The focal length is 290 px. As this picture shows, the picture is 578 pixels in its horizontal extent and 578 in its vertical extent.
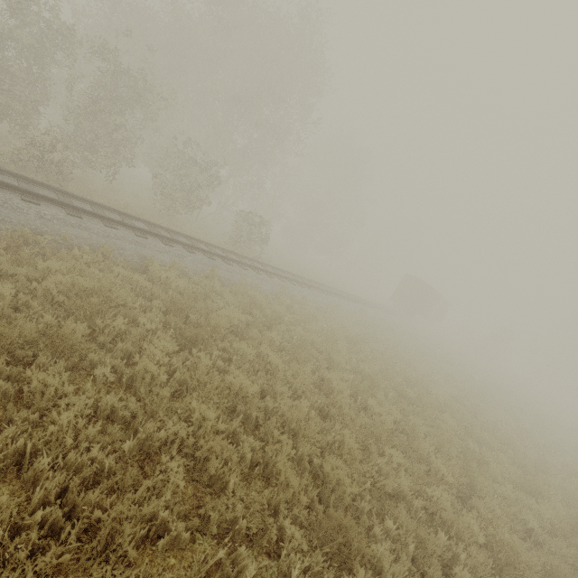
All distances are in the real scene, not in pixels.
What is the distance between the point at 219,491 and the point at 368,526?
2.58 meters

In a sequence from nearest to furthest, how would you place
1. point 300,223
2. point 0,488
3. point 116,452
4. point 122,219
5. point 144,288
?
point 0,488
point 116,452
point 144,288
point 122,219
point 300,223

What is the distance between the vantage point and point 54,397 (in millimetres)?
3734

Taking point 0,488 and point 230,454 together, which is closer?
point 0,488

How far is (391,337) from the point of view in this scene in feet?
63.1

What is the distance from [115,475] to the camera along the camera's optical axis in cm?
305

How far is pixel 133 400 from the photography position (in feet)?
13.3

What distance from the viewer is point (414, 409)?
8516 mm

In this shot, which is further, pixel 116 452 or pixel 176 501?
pixel 116 452

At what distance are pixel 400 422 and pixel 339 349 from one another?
126 inches

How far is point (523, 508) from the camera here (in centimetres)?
705

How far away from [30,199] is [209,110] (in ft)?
56.8

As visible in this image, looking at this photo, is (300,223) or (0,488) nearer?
(0,488)

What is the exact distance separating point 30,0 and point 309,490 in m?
18.1

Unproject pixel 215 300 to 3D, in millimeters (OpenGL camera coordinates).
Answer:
(-2362, -362, -9273)

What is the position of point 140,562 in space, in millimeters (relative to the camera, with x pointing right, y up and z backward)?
(-1444, -2655, -2809)

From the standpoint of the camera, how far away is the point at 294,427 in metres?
5.30

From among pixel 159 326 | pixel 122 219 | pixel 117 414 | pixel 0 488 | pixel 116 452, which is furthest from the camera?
pixel 122 219

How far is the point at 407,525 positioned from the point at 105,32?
29790 millimetres

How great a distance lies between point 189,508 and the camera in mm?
3488

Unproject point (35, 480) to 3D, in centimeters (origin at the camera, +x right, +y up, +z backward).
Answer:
(-251, -190, -286)

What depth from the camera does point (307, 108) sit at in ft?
81.3
